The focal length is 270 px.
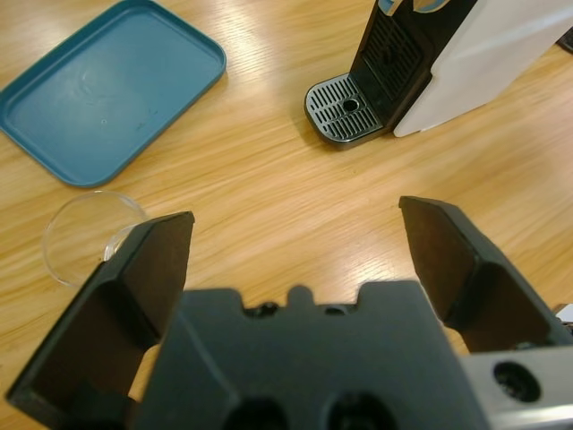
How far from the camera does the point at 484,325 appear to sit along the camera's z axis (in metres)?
0.07

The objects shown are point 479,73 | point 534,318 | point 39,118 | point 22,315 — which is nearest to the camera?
point 534,318

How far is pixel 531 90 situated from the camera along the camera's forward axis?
15.56 inches

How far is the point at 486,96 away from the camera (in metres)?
0.34

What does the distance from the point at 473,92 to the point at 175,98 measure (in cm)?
35.0

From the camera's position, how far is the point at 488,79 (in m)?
0.29

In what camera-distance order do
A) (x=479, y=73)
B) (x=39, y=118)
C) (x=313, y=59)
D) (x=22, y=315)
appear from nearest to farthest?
(x=22, y=315), (x=479, y=73), (x=39, y=118), (x=313, y=59)

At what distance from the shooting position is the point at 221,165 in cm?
30.3

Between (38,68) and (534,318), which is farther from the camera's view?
(38,68)

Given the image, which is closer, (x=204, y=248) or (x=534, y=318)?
(x=534, y=318)

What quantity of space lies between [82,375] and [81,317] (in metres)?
0.01

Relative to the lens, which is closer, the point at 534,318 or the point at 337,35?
the point at 534,318

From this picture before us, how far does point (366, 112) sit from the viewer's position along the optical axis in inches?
12.39

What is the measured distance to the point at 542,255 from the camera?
12.81 inches

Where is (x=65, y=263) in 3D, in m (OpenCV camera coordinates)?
(-0.222, 0.031, 0.258)

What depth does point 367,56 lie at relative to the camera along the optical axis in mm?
286

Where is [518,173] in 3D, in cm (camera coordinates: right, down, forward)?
(30.3, -7.9, 35.2)

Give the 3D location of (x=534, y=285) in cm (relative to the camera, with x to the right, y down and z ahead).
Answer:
(28.9, 6.3, 31.4)

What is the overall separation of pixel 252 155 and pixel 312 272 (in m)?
0.15

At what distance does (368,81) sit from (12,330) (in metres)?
0.44

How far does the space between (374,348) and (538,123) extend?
1.684 feet

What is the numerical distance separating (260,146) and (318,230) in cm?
12.1

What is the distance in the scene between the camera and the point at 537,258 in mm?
323
